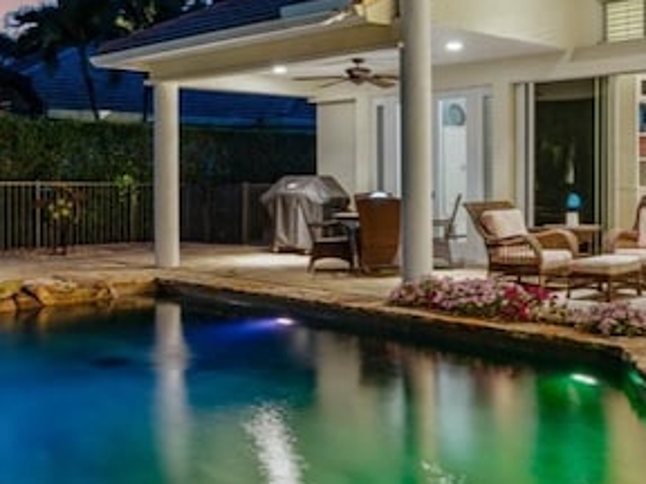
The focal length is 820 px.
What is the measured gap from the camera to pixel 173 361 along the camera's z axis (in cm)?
770

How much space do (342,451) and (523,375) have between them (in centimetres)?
206

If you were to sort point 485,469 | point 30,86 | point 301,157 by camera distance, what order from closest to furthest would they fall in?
point 485,469 < point 301,157 < point 30,86

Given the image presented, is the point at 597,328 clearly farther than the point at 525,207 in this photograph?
No

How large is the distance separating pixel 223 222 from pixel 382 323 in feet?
33.3

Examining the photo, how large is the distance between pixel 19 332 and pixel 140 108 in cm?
1792

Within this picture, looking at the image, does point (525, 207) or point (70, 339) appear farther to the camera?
point (525, 207)

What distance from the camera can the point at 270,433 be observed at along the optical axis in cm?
549

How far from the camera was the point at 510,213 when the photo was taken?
29.8 ft

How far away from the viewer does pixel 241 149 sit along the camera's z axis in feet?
62.1

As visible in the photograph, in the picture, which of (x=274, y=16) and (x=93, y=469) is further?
(x=274, y=16)

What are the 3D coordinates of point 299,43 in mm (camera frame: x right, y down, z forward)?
(-285, -2473, 10132)

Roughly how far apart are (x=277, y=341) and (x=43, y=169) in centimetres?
960

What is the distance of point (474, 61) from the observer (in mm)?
11804

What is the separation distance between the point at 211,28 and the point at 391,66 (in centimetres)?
270

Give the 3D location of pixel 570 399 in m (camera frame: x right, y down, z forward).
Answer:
(1.75, 1.11, 5.78)

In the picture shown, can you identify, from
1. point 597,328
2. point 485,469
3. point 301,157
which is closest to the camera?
point 485,469

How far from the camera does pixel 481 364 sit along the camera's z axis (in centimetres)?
693

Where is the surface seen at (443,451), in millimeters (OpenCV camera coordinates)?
(722, 1244, 4950)

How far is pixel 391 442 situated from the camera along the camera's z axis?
17.0 ft

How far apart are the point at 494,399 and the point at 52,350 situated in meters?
4.54

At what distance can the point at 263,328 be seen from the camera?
29.4 ft

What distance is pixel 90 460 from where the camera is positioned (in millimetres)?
5113
